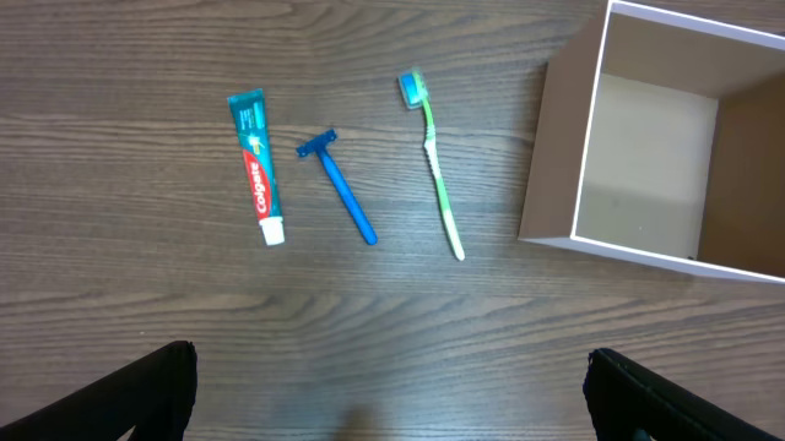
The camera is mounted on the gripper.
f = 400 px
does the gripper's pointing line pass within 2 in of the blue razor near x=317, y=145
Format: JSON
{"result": false}

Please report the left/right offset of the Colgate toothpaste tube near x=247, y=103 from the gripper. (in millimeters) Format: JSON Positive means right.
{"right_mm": -137}

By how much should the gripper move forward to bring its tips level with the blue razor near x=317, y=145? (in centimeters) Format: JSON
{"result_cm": 29.1}

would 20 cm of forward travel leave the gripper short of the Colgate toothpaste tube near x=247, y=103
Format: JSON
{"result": true}

